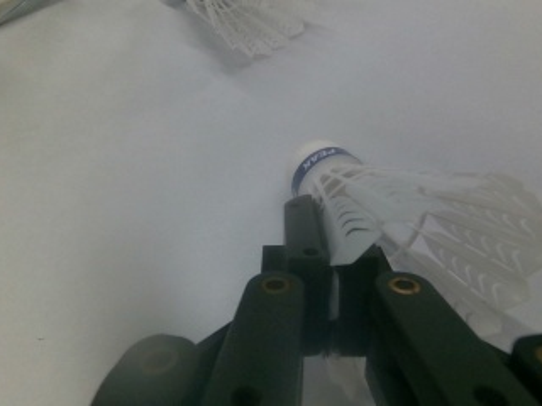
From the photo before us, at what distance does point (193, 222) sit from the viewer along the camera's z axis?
0.146m

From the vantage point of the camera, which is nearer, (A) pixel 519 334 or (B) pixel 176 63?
(A) pixel 519 334

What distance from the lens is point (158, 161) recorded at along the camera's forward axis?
0.547ft

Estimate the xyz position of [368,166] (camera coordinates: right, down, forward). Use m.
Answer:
(0.034, -0.013, 0.128)

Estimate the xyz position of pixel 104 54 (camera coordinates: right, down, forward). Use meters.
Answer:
(-0.100, -0.089, 0.223)

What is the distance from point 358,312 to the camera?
7.7 cm

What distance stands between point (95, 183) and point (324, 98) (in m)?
0.111

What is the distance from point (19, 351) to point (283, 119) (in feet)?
0.443

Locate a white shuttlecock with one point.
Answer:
(398,210)

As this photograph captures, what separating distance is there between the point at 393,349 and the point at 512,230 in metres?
0.064

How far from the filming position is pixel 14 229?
6.30 inches

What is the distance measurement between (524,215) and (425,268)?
3.3 cm

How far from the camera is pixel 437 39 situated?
0.606 feet

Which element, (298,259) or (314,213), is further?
(314,213)

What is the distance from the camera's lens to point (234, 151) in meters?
0.162

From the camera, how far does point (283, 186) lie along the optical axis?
0.146 meters

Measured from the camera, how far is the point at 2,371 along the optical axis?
5.00 inches

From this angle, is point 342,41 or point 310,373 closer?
point 310,373
